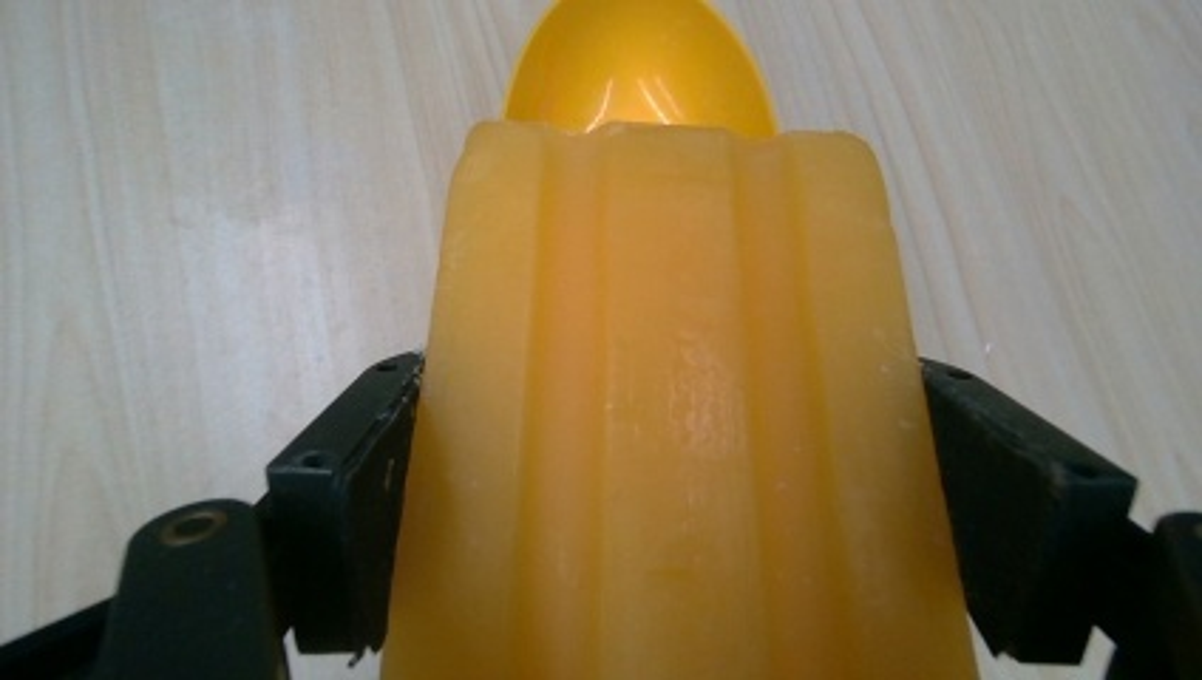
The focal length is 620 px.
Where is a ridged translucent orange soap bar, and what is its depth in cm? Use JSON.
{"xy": [673, 522], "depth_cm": 7.4}
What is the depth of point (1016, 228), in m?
0.233
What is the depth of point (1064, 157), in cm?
24.2
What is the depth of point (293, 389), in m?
0.197
